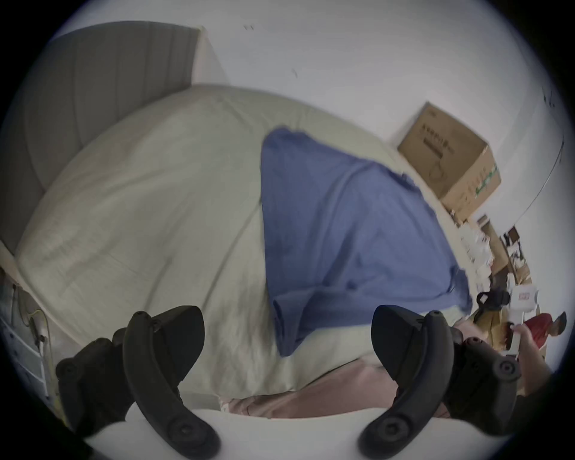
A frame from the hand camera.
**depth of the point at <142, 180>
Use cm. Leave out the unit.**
19.5

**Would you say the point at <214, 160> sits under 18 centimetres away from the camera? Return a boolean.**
false

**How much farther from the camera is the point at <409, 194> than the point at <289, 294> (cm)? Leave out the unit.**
30.6

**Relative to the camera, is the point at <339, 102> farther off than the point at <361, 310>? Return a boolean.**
true

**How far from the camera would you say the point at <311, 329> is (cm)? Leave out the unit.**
16.7

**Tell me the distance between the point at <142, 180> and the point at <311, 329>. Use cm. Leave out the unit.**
31.6

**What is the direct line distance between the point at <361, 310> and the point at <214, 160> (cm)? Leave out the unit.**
33.0

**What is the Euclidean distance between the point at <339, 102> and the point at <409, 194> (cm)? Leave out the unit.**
79.2

